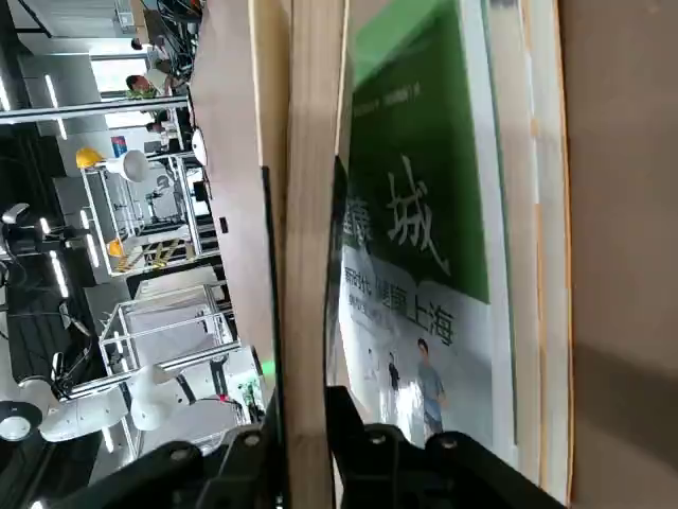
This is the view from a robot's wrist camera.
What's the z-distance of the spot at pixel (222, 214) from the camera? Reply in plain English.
The spot at pixel (222, 214) is at a depth of 55.8in.
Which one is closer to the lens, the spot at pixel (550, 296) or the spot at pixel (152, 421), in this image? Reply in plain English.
Out of the spot at pixel (550, 296) and the spot at pixel (152, 421), closest to the camera is the spot at pixel (550, 296).
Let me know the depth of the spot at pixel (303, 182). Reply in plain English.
In this image, the depth of the spot at pixel (303, 182) is roughly 4.0in.
